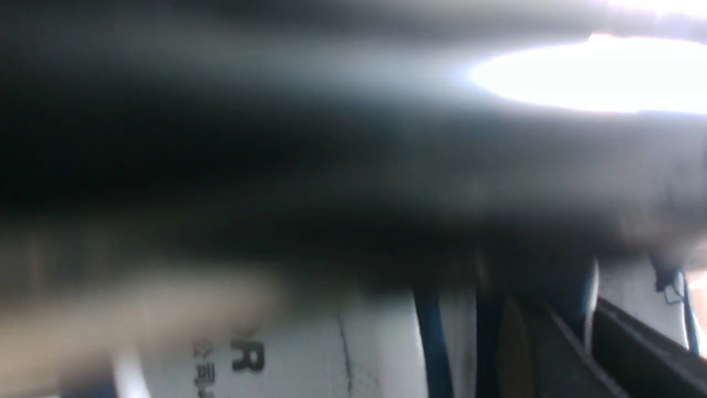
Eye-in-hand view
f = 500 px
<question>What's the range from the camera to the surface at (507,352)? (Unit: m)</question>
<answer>roughly 0.108 meters</answer>
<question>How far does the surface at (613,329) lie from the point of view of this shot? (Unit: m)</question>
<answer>roughly 0.096 meters</answer>
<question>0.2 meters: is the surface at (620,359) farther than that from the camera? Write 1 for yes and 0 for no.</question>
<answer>0</answer>
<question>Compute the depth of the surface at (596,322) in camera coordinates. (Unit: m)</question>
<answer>roughly 0.100 meters</answer>
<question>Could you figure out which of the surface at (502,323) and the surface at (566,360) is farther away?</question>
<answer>the surface at (502,323)</answer>
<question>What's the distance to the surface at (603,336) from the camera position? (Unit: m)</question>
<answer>roughly 0.097 meters</answer>
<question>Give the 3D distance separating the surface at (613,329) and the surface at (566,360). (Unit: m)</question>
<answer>roughly 0.015 meters</answer>
